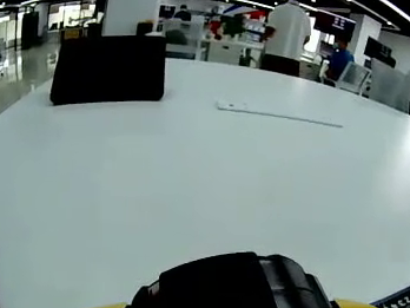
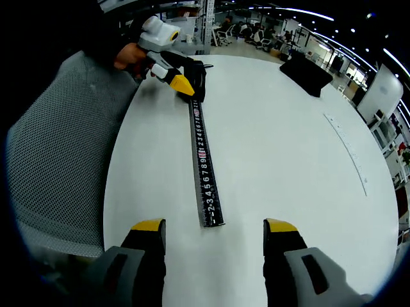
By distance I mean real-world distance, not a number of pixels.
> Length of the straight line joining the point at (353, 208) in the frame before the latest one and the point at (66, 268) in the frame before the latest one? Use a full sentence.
A straight line from the point at (353, 208) in the frame before the latest one to the point at (66, 268) in the frame before the latest one would be 0.285 metres long.
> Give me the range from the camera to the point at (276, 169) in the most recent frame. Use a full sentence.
The camera sees the point at (276, 169) in the most recent frame at a depth of 0.206 metres.
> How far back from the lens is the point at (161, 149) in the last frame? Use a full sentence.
From where the picture was taken, the point at (161, 149) in the last frame is about 0.213 metres away.
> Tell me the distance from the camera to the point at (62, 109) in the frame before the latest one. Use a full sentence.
The range from the camera to the point at (62, 109) in the frame before the latest one is 0.390 metres.
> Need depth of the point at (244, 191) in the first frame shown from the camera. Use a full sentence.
Along the camera's viewing axis, the point at (244, 191) in the first frame shown is 0.248 metres out.
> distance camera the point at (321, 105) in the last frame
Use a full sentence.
The point at (321, 105) in the last frame appears at a camera distance of 0.359 metres.
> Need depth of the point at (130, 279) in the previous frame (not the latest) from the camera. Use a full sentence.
The distance from the camera to the point at (130, 279) in the previous frame (not the latest) comes out to 0.151 metres.
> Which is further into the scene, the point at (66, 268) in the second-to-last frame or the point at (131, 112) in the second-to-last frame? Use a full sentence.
Between the point at (66, 268) in the second-to-last frame and the point at (131, 112) in the second-to-last frame, the more distant from the lens is the point at (131, 112) in the second-to-last frame.
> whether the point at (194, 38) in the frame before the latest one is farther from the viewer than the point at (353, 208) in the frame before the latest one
yes
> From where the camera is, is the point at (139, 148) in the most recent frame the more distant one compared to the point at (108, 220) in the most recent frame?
yes
